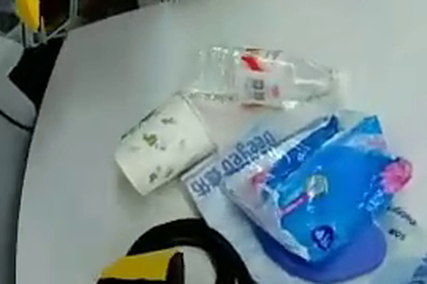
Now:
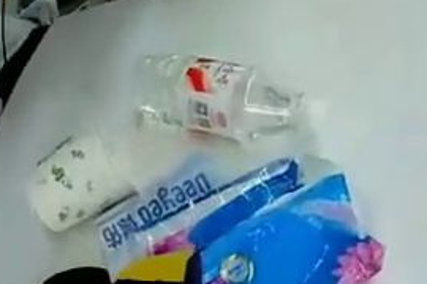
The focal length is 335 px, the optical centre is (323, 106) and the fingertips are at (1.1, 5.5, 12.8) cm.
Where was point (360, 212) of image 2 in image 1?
[389, 141]
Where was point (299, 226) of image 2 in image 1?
[351, 153]
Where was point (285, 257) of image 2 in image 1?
[347, 174]
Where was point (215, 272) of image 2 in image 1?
[301, 190]
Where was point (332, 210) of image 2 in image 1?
[371, 141]
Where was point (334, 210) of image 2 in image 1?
[372, 141]
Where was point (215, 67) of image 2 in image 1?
[263, 53]
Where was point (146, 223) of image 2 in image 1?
[228, 171]
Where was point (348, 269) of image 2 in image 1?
[389, 180]
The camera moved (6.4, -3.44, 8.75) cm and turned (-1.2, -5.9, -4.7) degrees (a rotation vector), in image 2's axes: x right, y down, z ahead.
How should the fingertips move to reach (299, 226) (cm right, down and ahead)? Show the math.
In image 1: (351, 153)
Lens distortion: small
With the camera's turn undone = (351, 153) rotated by (1.2, 5.9, 4.7) degrees = (382, 150)
Disparity in x = 382 - 299 = 83 px
Pixels from centre = 382 - 323 = 59 px
Depth = (focal length * move right - pixels from centre * move ahead) / disparity = (335 * 6.4 - 59 * 8.75) / 83 = (2144 - 516.25) / 83 = 1627.75 / 83 = 19.6 cm
Right of the camera ≈ -1.4 cm
Down from the camera ≈ 7.3 cm
Offset = (right, down, depth) - fingertips = (-1.4, 7.3, 19.6) - (1.1, 5.5, 12.8) = (-2.5, 1.8, 6.8) cm
Is that point where the fingertips would close? no
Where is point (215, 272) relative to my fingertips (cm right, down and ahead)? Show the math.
In image 1: (301, 190)
Lens distortion: too large to triangulate
Depth by eye ≈ 15.8 cm
Right of the camera ≈ -5.8 cm
Down from the camera ≈ 9.0 cm
Offset = (right, down, depth) - fingertips = (-5.8, 9.0, 15.8) - (1.1, 5.5, 12.8) = (-6.9, 3.5, 3.0) cm
Is that point where the fingertips would close? no
